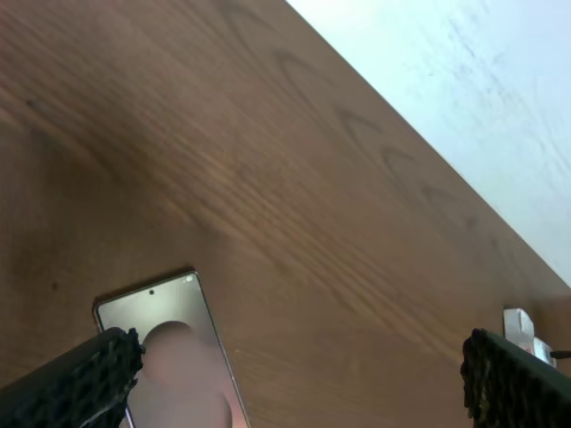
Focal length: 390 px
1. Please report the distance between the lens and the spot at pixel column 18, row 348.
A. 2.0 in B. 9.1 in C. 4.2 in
B.
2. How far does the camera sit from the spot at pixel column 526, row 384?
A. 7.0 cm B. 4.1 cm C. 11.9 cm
A.
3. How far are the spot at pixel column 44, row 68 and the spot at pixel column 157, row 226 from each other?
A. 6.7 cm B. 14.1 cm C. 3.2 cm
B.
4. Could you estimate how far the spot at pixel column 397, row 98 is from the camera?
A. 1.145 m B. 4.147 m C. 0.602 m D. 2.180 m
C.
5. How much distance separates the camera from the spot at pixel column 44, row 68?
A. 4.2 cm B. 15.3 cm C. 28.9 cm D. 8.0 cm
C.
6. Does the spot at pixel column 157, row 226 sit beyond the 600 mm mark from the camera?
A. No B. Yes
A.
